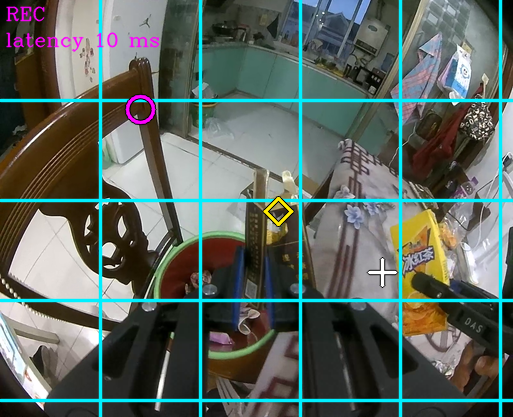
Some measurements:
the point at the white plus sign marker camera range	13 inches
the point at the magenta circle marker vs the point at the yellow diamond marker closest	the point at the yellow diamond marker
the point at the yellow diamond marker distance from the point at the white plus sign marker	14 inches
